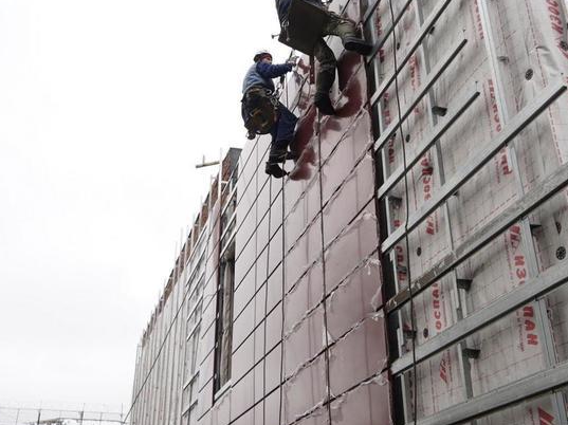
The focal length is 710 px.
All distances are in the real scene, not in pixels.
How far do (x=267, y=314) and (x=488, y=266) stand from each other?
550 cm

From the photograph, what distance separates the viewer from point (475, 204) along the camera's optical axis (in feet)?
16.8

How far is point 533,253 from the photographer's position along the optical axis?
14.0 ft

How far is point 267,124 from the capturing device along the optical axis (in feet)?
30.8

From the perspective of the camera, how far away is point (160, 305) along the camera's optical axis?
2364 centimetres

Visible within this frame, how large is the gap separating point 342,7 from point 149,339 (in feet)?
61.2

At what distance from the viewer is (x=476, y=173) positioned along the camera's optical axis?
4.98 m

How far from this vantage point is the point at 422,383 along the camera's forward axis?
18.2 ft

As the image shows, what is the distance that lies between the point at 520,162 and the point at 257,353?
20.9 feet

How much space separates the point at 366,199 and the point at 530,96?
250cm

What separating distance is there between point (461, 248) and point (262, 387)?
17.9 ft

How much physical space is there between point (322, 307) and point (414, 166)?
2.31 meters

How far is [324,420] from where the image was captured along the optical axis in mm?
7183

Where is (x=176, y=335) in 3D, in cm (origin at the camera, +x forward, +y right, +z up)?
(1932, -289, -330)

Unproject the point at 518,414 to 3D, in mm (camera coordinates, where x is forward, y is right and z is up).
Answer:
(4326, 1415, -1219)

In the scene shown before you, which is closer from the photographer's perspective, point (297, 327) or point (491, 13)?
point (491, 13)

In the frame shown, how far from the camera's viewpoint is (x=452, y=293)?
17.1ft

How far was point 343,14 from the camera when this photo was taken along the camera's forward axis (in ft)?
27.2

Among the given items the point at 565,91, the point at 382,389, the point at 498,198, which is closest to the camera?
the point at 565,91

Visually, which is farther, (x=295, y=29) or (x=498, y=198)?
(x=295, y=29)

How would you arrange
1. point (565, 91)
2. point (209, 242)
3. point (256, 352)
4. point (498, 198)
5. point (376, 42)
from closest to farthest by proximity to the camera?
1. point (565, 91)
2. point (498, 198)
3. point (376, 42)
4. point (256, 352)
5. point (209, 242)

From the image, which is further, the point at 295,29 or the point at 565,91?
the point at 295,29

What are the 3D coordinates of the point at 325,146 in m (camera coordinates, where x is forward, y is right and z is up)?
(8.40, 0.49, 0.78)
